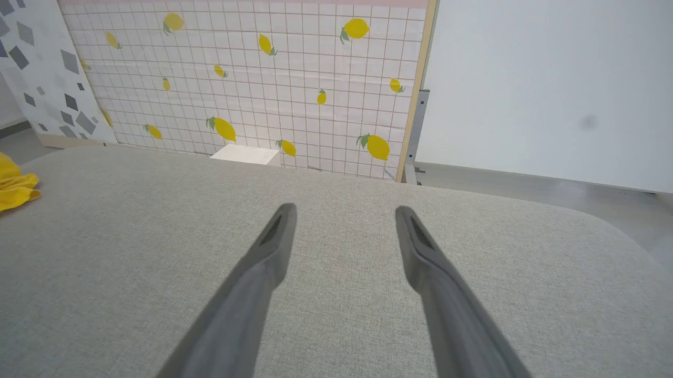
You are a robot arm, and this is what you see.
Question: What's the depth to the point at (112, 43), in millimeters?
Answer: Roughly 902 mm.

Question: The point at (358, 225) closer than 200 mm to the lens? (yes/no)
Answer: No

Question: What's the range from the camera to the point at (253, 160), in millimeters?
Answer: I'd say 931 mm.

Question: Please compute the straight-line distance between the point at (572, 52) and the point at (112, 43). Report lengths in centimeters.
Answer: That's roughly 159.6 cm.

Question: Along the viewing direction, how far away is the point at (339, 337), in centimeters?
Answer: 20.8 cm from the camera.

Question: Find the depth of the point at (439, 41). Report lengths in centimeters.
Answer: I'd estimate 87.1 cm.

